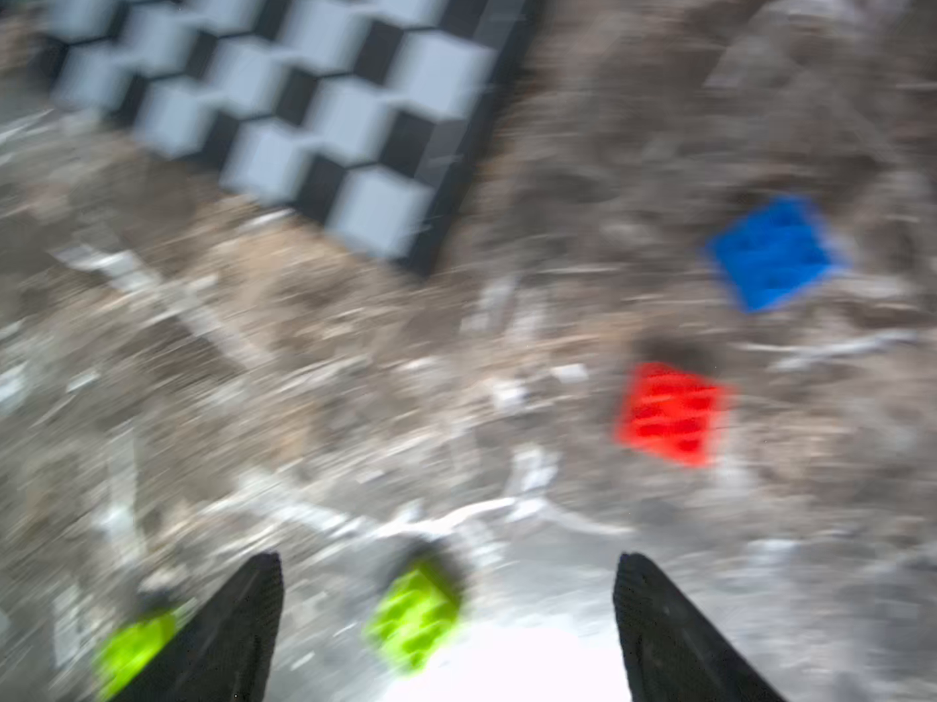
Question: Which way would a fan aimed from the small lime brick @ 413,623 at the blue brick @ 771,253 push the air, right or left as seen by the camera?
Answer: right

Question: Making a two-panel strip of the blue brick @ 771,253 and the small lime brick @ 413,623 arranged as they are in the photo, which panel goes on the left, the small lime brick @ 413,623 or the blue brick @ 771,253?
Answer: the small lime brick

